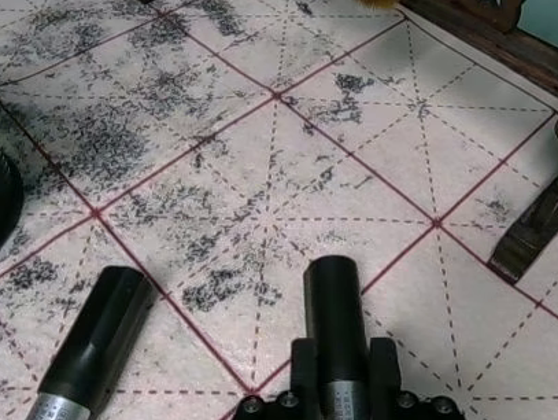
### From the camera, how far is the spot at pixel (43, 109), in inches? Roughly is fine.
11 in

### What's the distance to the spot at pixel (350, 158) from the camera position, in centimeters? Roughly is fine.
24 cm

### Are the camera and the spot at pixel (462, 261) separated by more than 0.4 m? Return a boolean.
false

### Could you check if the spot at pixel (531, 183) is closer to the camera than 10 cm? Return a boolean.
false

